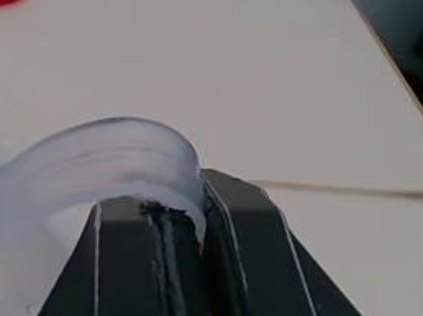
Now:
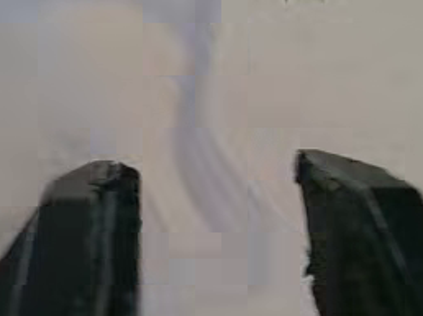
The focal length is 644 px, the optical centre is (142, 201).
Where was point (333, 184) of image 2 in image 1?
on the gripper
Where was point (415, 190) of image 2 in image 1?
on the gripper
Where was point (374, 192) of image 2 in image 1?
on the gripper
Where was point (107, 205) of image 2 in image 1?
on the gripper
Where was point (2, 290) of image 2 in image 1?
on the gripper
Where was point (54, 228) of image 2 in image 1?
on the gripper
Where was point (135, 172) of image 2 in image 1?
on the gripper
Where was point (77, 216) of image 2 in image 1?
on the gripper
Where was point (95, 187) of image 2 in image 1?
on the gripper
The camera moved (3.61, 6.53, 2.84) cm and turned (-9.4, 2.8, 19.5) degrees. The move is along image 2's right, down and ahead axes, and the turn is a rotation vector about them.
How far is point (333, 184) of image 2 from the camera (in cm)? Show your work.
Match in image 1: it moves with the camera, so can't triangulate
Estimated depth ≈ 8.2 cm
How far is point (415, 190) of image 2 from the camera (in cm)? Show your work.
Match in image 1: it moves with the camera, so can't triangulate
Estimated depth ≈ 7.3 cm
